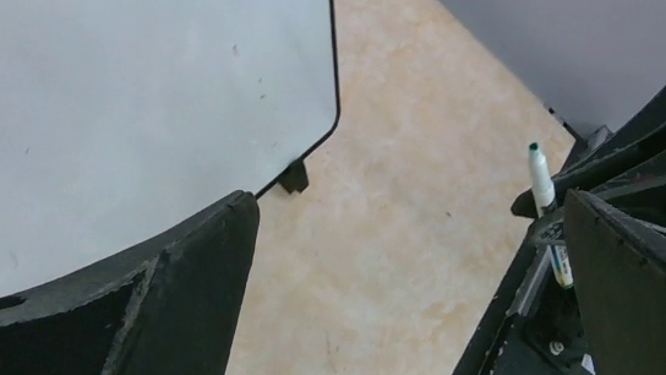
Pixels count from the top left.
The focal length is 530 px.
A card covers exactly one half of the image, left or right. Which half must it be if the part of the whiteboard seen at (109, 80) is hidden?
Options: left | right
left
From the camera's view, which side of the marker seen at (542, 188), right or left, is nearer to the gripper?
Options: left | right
left
